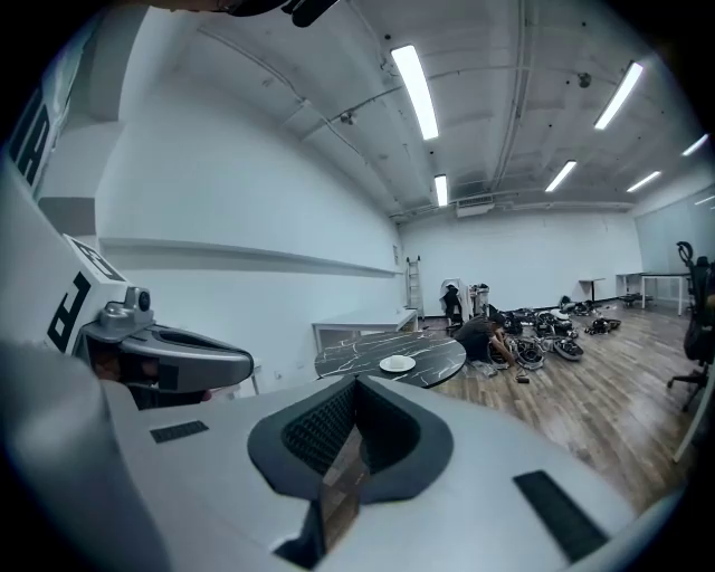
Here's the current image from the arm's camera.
the spot at (400,227) depth: 5.20 m
the spot at (408,342) → the spot at (325,342) length: 1.31 m
the spot at (325,342) camera distance: 2.03 m
range the spot at (400,227) to the spot at (256,226): 4.80 m
camera depth of the spot at (256,226): 1.20 m
measured depth of the spot at (496,258): 3.82 m
